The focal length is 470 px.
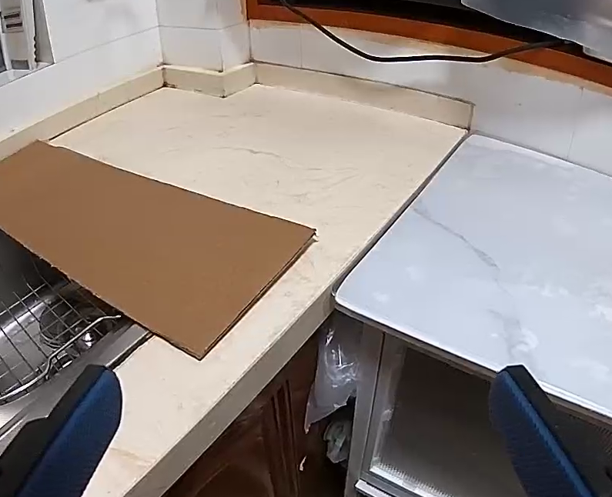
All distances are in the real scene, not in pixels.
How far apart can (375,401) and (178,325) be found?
23.4cm

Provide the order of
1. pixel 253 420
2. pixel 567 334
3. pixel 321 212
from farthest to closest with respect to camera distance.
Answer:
pixel 321 212 > pixel 253 420 > pixel 567 334

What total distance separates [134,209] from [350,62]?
1.366 ft

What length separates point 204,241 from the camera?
17.10 inches

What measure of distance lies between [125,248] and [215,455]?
0.688 ft

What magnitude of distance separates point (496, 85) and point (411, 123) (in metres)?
0.138

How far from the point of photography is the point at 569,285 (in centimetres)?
38.9

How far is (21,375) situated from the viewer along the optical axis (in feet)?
1.488

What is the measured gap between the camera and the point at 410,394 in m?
0.462

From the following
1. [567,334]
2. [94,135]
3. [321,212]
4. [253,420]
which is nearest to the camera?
[567,334]

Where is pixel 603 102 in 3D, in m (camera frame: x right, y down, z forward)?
(0.387, -0.187, 0.507)

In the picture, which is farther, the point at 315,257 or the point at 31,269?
the point at 31,269

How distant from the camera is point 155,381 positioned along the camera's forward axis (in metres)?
0.320

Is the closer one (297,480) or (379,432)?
(379,432)

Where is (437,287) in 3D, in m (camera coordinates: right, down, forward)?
(0.113, 0.034, 0.397)

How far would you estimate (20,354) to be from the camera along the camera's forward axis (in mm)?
484

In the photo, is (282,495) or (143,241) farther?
(282,495)

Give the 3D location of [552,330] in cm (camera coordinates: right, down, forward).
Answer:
(20.3, 6.8, 35.0)

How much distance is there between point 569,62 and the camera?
0.508 meters

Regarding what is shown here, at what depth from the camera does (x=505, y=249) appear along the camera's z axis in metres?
0.434

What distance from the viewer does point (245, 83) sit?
80.3cm

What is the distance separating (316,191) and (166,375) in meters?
0.271

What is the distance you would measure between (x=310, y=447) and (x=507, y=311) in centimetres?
33.6
